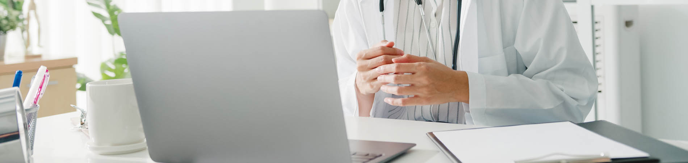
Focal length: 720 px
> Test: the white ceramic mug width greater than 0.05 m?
Yes
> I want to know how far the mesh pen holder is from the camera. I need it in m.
0.96 m
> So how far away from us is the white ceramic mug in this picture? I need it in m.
0.96 m
